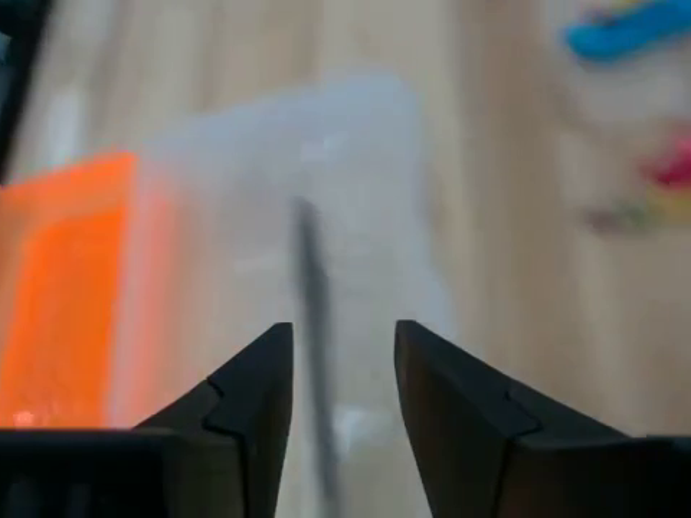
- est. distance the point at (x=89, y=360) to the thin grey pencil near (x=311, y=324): 0.13 m
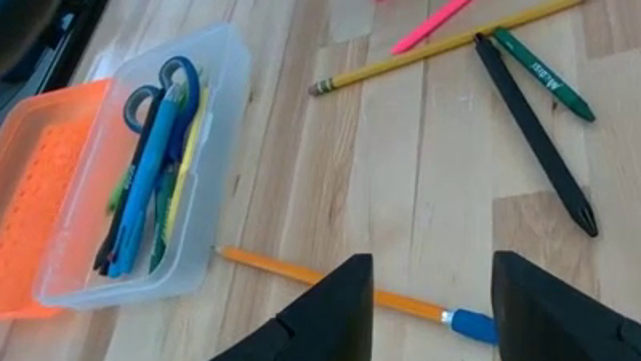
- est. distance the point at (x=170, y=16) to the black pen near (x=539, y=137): 0.44 m
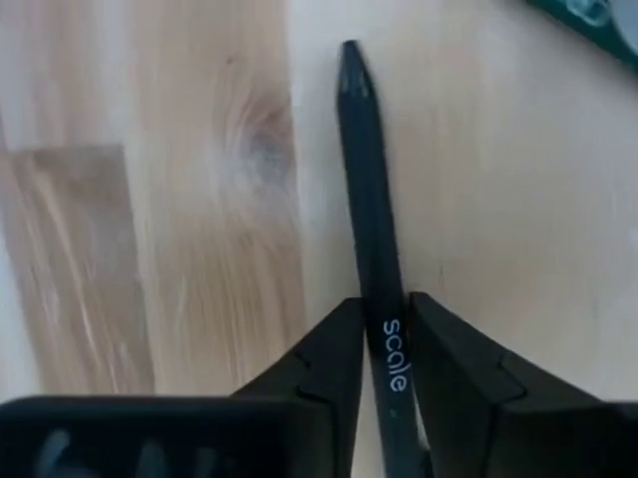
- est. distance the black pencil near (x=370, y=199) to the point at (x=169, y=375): 0.07 m
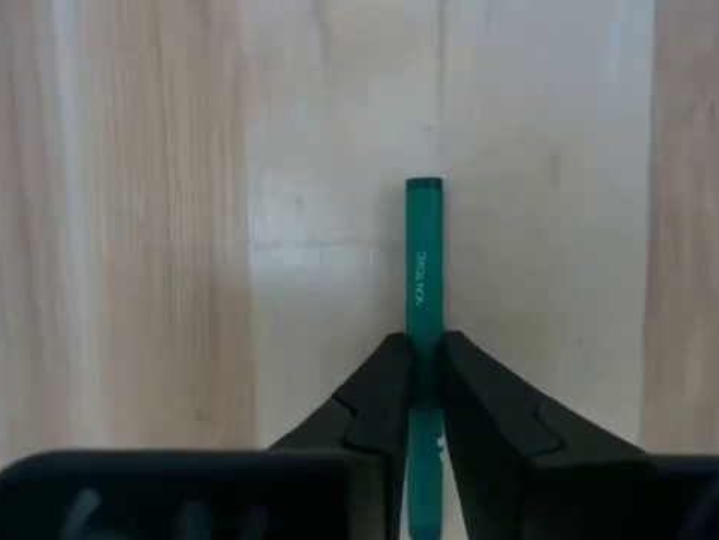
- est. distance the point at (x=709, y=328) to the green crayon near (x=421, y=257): 0.06 m
